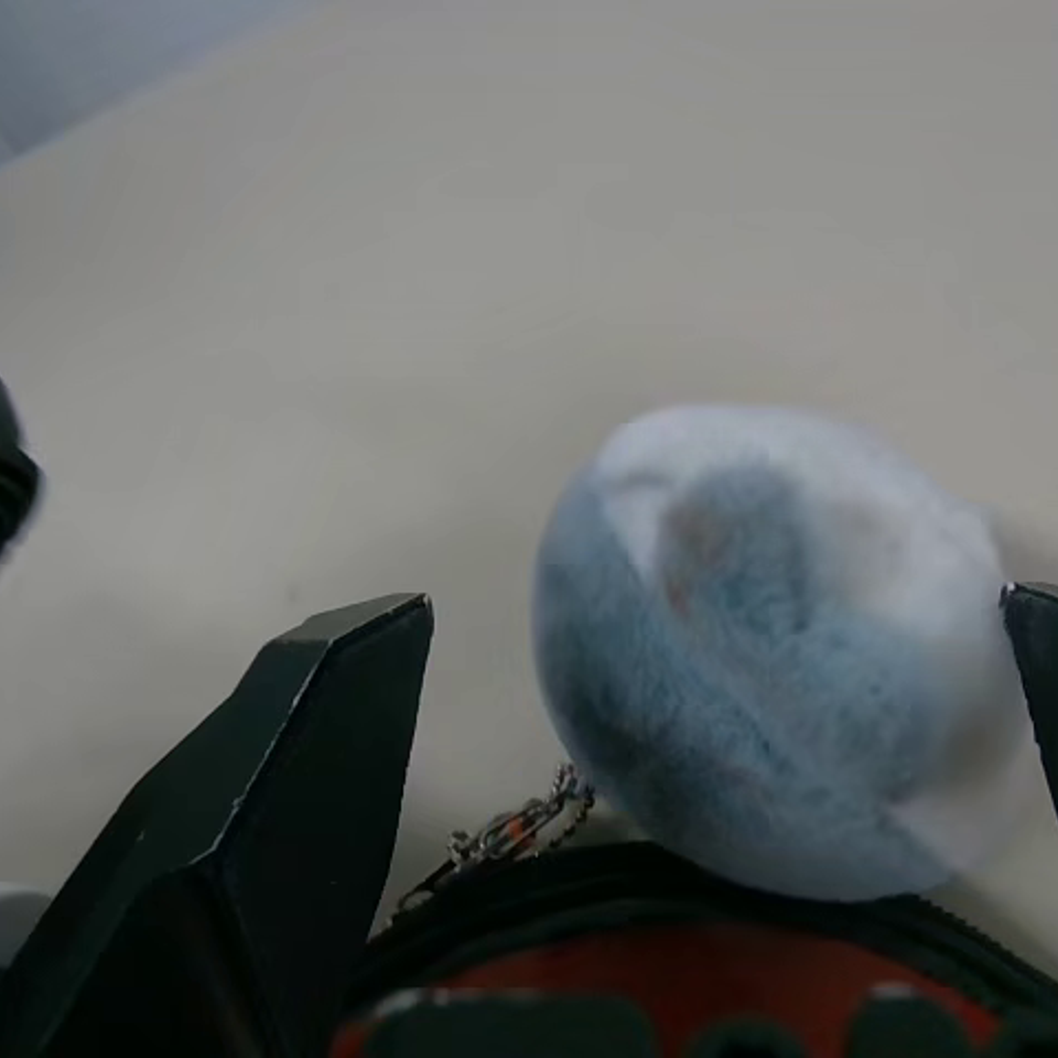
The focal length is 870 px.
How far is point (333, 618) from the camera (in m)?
0.089
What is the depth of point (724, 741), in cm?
10.0
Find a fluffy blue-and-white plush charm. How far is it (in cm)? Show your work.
Location: (776, 662)
Edges: (782, 411), (782, 891)
Span in the image = 891 - 411 = 480 px
Physical span ≈ 5.8 cm
Depth = focal length × physical span / span in the image = 870 × 5.8 / 480 = 10.5 cm
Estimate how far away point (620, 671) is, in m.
0.106
